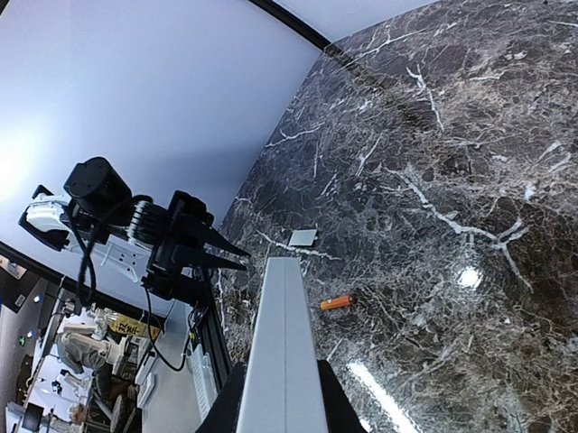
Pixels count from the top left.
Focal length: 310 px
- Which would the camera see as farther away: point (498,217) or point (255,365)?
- Point (498,217)
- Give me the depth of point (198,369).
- Roughly 21.2 in
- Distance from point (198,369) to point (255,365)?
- Roughly 21.7 in
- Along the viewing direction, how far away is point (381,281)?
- Roughly 11.2 in
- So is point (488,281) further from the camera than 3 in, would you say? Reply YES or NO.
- YES
